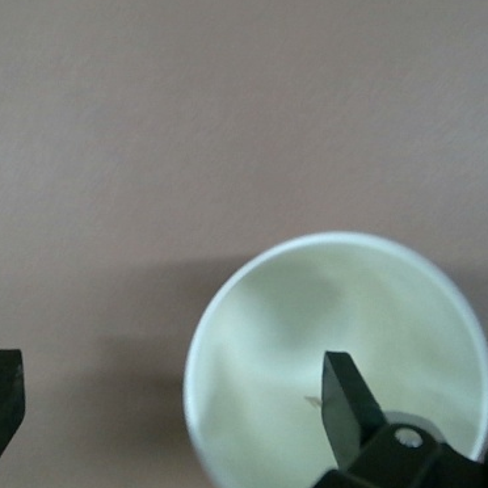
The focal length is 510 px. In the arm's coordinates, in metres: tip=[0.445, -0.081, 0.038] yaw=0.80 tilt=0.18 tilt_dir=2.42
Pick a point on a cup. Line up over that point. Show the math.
Cup: at (360, 302)
Spot straight below the gripper: (181, 347)
Offset right in the image ≈ 0.072 m
Offset up in the image ≈ 0.019 m
Image right, in the arm's axes = (cos(yaw), sin(yaw)) = (cos(0.80), sin(0.80)) = (0.697, 0.717)
Image up, in the arm's axes = (-sin(yaw), cos(yaw)) = (-0.717, 0.697)
Move = offset right * image right + offset up * image up = 0.072 * (0.697, 0.717) + 0.019 * (-0.717, 0.697) = (0.037, 0.065) m
New position = tip + move = (0.445, -0.081) + (0.037, 0.065) = (0.482, -0.016) m
Distance to move = sqrt(0.037^2 + 0.065^2) = 0.075 m
Lined up before moving (within 0.02 m)? 0.075 >= 0.02, so no
